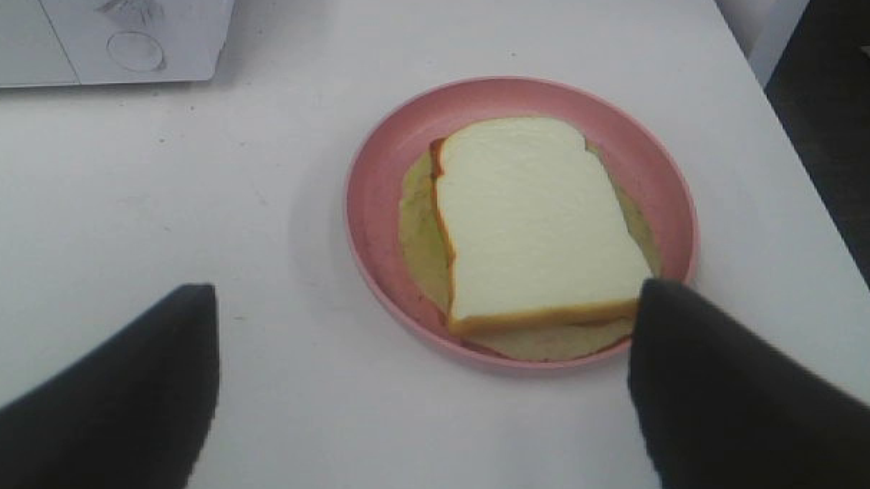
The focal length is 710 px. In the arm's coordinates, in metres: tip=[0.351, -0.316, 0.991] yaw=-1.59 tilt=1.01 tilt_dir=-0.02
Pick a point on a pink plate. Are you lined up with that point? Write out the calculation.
Pink plate: pixel (376, 164)
Where the gripper would land if it went straight down: below the picture
Error right in the picture ≈ -0.023 m
Error up in the picture ≈ 0.217 m
Picture right, in the arm's axes = (cos(yaw), sin(yaw)) = (cos(-1.59), sin(-1.59)) = (-0.019, -1.000)
Picture up, in the arm's axes = (-sin(yaw), cos(yaw)) = (1.000, -0.019)
Move = error right × picture right + error up × picture up = -0.023 × (-0.019, -1.000) + 0.217 × (1.000, -0.019) = (0.217, 0.019) m
Target = tip + move = (0.351, -0.316) + (0.217, 0.019) = (0.568, -0.297) m
Distance to move = √(0.217² + 0.019²) = 0.218 m
Lined up (within 0.02 m)? 0.218 ≥ 0.02, so no
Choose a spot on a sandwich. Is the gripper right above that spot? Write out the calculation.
Sandwich: pixel (532, 222)
Where the gripper would land if it went straight down: below the picture
Error right in the picture ≈ 0.065 m
Error up in the picture ≈ 0.154 m
Picture right, in the arm's axes = (cos(yaw), sin(yaw)) = (cos(-1.59), sin(-1.59)) = (-0.019, -1.000)
Picture up, in the arm's axes = (-sin(yaw), cos(yaw)) = (1.000, -0.019)
Move = error right × picture right + error up × picture up = 0.065 × (-0.019, -1.000) + 0.154 × (1.000, -0.019) = (0.153, -0.068) m
Target = tip + move = (0.351, -0.316) + (0.153, -0.068) = (0.504, -0.384) m
Distance to move = √(0.153² + (-0.068)²) = 0.167 m
Lined up (within 0.02 m)? 0.167 ≥ 0.02, so no
